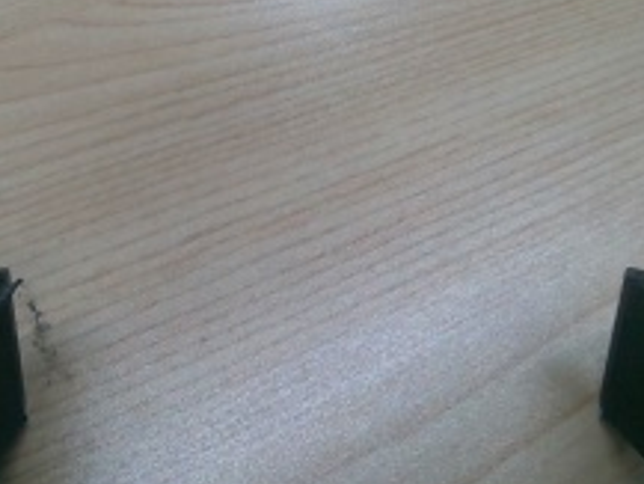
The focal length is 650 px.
1. Using depth, how far is pixel x=238, y=224 from pixel x=244, y=244 (cm)? Use a full sentence.
The vector from pixel x=238, y=224 to pixel x=244, y=244 has a length of 0.4 centimeters.
2. Depth of pixel x=464, y=158 from the viewer (cm)? Use a full sentence.
Pixel x=464, y=158 sits 12.3 centimeters from the camera.
3. What's the range from the camera to pixel x=280, y=446 (cm)? Use a full sentence.
The distance between the camera and pixel x=280, y=446 comes out to 9.5 centimeters.
4. In this picture, how far from the camera is pixel x=298, y=342 (cm)? Use a full sentence.
The camera is separated from pixel x=298, y=342 by 10.3 centimeters.
5. Not the pixel distance, the real one: how far is pixel x=322, y=435 from pixel x=464, y=158 (cm)? Use a full sentence.
Taking depth into account, pixel x=322, y=435 and pixel x=464, y=158 are 5.8 centimeters apart.
6. Are the camera and pixel x=244, y=244 more than 15 centimeters apart? Reply YES or NO.
NO
